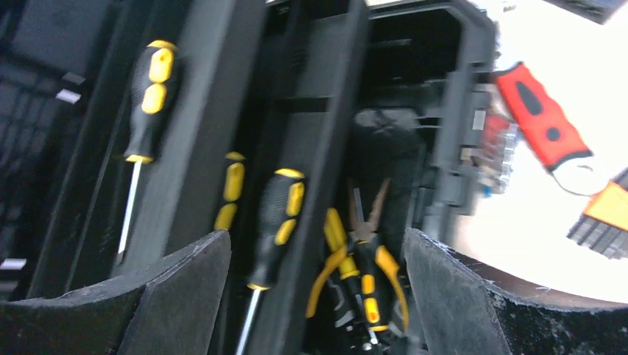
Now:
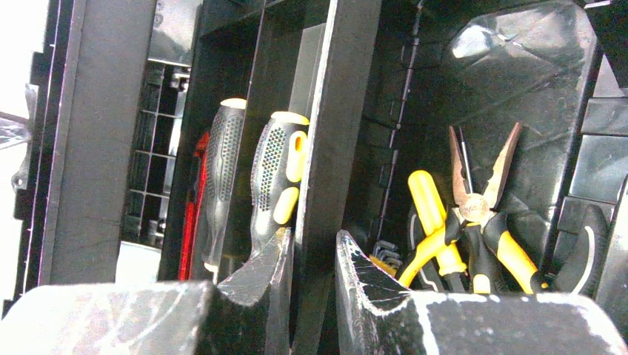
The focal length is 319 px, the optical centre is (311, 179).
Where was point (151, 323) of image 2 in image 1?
on the gripper
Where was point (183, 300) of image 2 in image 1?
on the gripper
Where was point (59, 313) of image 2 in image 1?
on the gripper
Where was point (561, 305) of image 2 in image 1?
on the gripper
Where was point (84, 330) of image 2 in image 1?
on the gripper
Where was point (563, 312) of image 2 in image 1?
on the gripper
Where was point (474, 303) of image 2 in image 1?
on the gripper
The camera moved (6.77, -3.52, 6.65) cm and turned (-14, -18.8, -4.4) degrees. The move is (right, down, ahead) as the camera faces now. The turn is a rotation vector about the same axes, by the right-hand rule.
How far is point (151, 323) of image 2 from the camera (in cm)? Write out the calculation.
Same point in image 1: it moves with the camera, so can't triangulate
Depth by eye ~ 3.0 cm
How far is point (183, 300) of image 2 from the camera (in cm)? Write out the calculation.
Same point in image 1: it moves with the camera, so can't triangulate
Depth by eye ~ 3.2 cm
